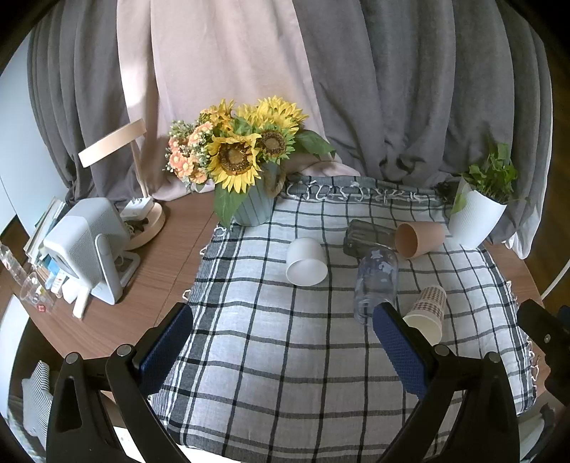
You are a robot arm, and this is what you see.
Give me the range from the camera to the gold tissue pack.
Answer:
Not in frame
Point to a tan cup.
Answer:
x=419, y=238
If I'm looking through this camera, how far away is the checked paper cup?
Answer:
9.6 inches
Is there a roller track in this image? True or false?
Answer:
False
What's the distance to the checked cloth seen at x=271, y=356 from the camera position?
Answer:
11.3 inches
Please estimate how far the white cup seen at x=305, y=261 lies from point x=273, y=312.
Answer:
3.8 inches
